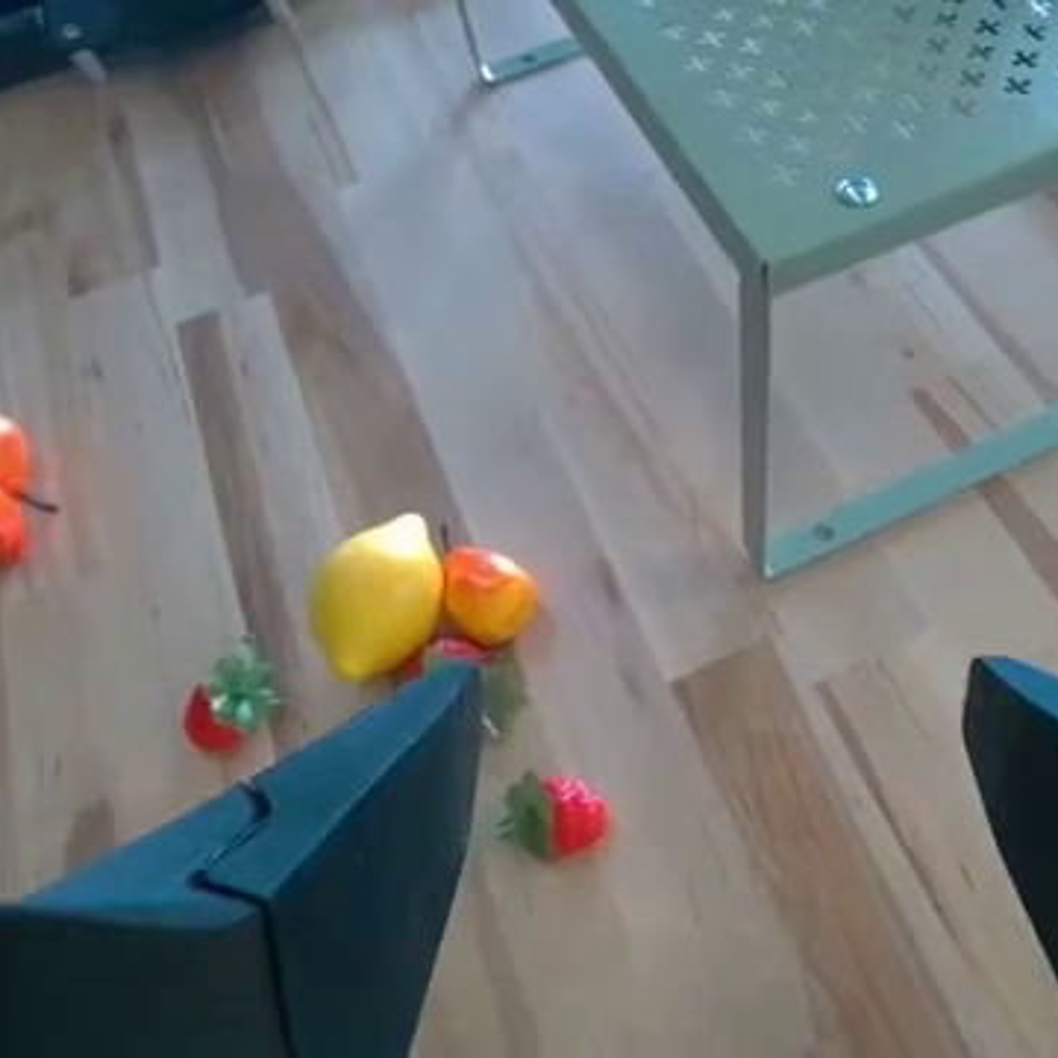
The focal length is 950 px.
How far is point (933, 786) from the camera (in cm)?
30.1
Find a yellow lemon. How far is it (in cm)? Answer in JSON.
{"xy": [374, 598], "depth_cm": 31.0}
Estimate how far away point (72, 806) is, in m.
0.32
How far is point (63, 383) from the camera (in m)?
0.41
